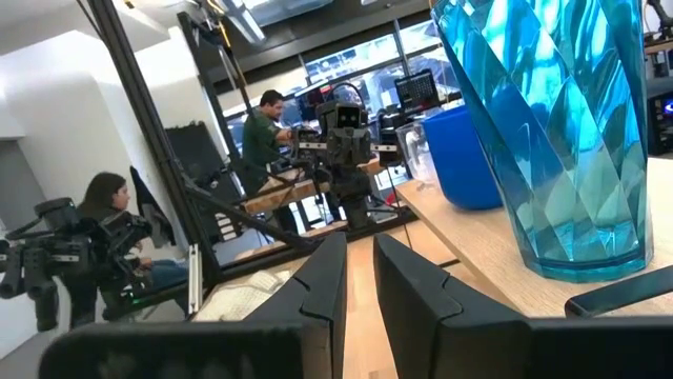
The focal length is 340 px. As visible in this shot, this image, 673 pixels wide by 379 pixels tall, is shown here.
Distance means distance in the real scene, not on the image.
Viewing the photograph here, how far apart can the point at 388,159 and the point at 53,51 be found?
4.984 metres

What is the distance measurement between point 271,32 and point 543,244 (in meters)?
5.026

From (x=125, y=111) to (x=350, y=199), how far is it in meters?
4.565

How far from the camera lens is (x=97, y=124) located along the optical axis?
160.06 inches

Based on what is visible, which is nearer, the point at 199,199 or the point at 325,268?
the point at 325,268

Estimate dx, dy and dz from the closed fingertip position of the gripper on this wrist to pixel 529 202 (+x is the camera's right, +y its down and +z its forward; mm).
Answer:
(92, -12, 70)

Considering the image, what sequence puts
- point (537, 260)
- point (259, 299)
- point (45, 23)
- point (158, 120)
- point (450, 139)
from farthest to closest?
point (45, 23) → point (158, 120) → point (259, 299) → point (450, 139) → point (537, 260)

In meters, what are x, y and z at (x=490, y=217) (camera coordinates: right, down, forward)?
(0.131, 0.023, 0.289)

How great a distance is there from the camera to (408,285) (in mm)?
75

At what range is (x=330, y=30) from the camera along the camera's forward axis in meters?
4.653

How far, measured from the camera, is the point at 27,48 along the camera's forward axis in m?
3.919

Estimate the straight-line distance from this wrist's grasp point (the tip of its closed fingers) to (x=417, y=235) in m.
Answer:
0.601

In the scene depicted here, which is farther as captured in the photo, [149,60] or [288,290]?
[149,60]

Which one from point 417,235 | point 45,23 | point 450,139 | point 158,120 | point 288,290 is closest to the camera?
point 288,290

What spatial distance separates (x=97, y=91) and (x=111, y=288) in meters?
4.198

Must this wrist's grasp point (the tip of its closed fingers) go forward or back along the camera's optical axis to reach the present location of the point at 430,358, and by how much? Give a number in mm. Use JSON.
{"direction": "back", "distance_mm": 44}

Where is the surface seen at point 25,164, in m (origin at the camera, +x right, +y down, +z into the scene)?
(-3.669, -0.299, 4.031)

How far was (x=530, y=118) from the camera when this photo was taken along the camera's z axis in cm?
15.9

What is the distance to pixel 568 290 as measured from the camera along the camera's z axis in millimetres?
173

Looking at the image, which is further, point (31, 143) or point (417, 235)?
point (31, 143)

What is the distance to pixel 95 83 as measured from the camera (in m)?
4.017

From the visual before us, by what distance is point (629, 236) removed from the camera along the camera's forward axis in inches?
6.43

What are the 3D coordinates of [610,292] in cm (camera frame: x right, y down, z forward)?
(13.0, 4.8, 16.0)

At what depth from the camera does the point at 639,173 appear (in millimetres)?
156

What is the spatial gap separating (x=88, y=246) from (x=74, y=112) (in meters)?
4.263

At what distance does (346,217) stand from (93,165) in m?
4.454

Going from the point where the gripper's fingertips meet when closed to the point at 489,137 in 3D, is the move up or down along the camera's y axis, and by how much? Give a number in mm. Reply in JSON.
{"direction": "up", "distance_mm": 46}
